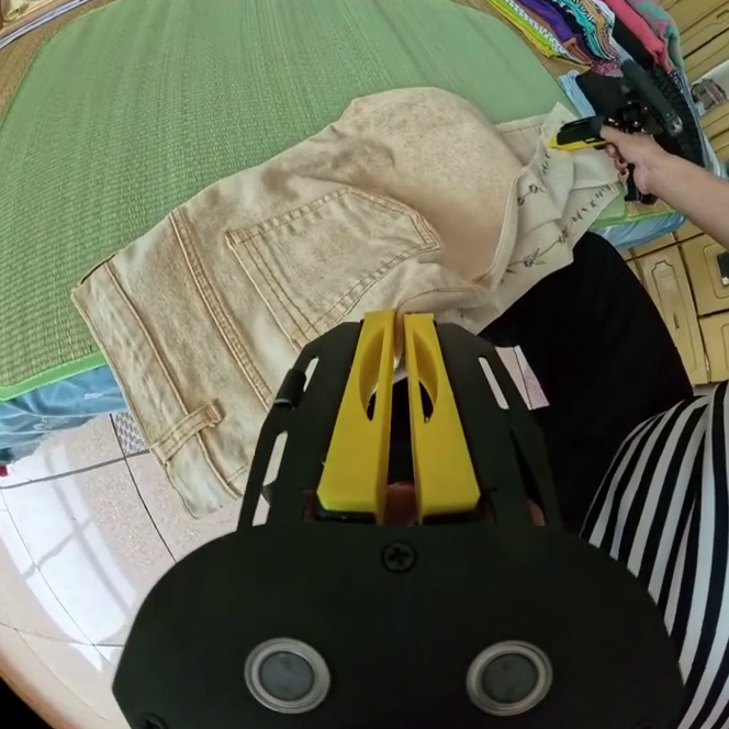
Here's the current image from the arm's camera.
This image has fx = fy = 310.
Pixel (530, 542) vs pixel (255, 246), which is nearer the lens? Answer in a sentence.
In the comparison between pixel (530, 542) and pixel (255, 246), the closer to the camera is pixel (530, 542).

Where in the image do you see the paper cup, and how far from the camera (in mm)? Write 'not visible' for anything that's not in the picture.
not visible

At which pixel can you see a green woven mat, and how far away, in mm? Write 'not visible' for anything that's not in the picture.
(199, 118), 271 millimeters

